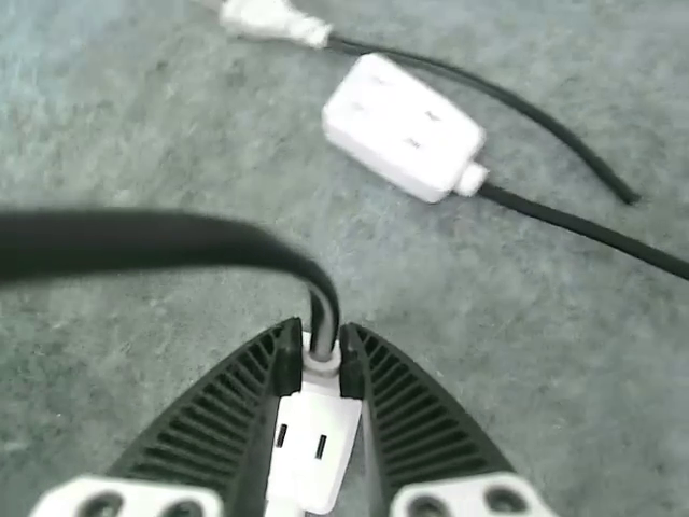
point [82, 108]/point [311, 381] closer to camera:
point [311, 381]
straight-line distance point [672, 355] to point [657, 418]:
2 cm
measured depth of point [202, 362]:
17 cm
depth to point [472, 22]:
19 cm
